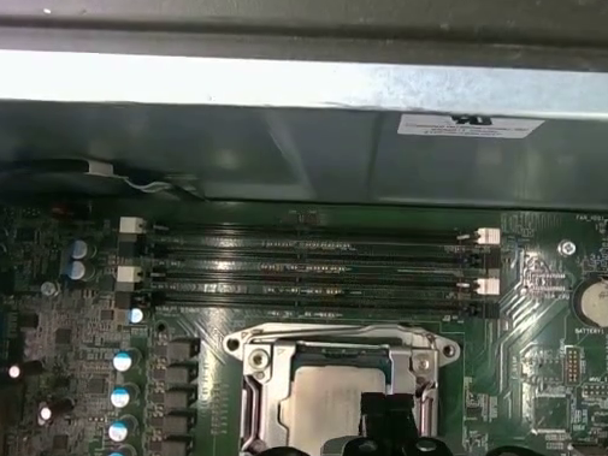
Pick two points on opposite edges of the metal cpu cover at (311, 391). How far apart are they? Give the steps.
Real size ≈ 8.2 cm
Endpoints: (243, 391), (437, 391)
Apparent size = 437 − 243 = 194 px
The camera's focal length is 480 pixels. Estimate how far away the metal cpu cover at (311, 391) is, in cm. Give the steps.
Distance from the camera = focal length × real size / apparent size = 480 × 8.2 / 194 = 20.3 cm
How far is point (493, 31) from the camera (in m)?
0.064
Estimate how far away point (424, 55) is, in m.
0.065
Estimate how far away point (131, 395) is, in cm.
20.0
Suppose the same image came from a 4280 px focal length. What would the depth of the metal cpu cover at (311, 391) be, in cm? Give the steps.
Distance from the camera = focal length × real size / apparent size = 4280 × 8.2 / 194 = 180.9 cm
